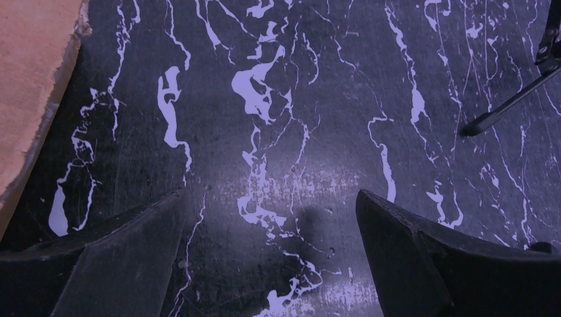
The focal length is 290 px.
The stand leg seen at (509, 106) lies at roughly 21.6 cm from the camera.
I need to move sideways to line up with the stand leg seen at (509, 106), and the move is 18.2 cm right.
